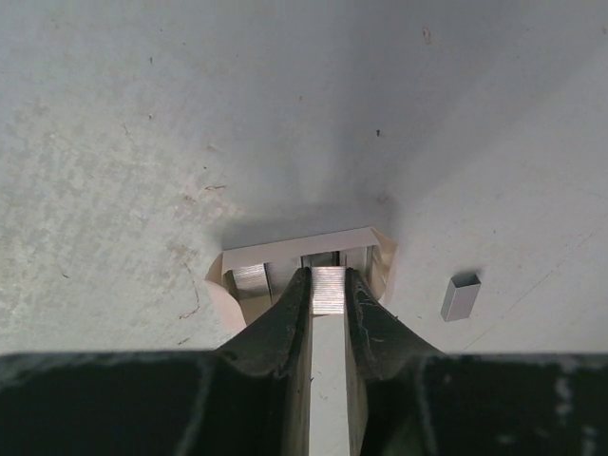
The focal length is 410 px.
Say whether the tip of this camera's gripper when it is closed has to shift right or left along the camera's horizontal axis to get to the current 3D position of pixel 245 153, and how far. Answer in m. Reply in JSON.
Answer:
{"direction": "left", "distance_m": 0.026}

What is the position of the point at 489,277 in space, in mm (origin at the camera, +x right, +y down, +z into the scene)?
(87, 23, 185)

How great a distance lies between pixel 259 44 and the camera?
0.330ft

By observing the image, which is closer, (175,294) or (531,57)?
(531,57)

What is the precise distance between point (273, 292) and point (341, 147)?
2.54 inches

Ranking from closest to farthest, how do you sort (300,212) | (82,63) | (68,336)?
(82,63)
(300,212)
(68,336)

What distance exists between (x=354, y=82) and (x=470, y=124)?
4.2 centimetres

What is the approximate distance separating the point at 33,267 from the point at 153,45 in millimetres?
85

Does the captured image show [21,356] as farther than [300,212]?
No

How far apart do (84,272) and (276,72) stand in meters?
0.093

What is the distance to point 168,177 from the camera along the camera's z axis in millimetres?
122

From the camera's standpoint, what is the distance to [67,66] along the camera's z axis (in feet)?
0.320

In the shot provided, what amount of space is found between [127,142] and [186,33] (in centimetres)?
3.4

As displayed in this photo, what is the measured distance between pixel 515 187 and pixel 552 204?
24 millimetres

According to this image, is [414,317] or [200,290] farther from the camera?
[414,317]

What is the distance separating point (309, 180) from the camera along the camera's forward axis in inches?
5.13

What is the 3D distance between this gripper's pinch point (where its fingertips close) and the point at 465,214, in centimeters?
5.8

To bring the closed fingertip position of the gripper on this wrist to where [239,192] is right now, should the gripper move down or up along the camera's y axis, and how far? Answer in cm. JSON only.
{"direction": "up", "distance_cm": 2.9}

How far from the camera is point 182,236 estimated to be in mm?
137

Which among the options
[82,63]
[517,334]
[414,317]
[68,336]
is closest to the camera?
[82,63]

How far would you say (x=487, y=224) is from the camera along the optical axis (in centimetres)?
15.9

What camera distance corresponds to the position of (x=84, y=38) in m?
0.094

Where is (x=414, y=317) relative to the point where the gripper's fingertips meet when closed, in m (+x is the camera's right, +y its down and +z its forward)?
(0.045, 0.026, 0.047)

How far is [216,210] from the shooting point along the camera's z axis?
132mm

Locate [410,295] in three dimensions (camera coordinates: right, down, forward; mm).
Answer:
(49, 31, 183)

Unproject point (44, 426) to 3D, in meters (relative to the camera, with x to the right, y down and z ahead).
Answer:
(-0.020, 0.015, 0.032)

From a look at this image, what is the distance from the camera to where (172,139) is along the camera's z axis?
0.114 meters
